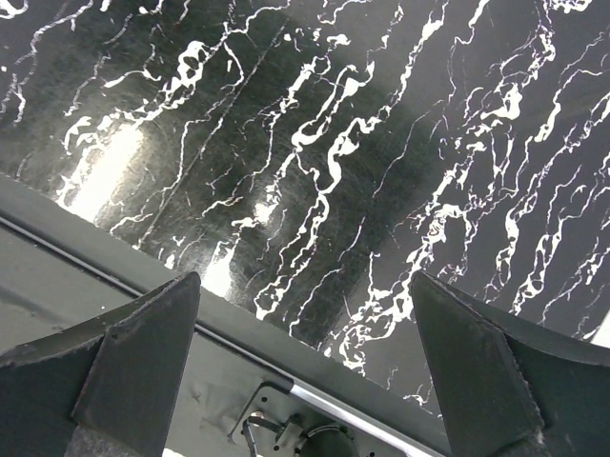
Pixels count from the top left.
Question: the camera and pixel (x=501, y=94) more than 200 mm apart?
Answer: yes

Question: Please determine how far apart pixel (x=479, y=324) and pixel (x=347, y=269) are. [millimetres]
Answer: 308 mm

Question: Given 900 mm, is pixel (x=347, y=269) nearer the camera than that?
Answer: yes

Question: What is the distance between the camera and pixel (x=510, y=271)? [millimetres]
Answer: 434 mm

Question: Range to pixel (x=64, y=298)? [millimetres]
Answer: 351 mm

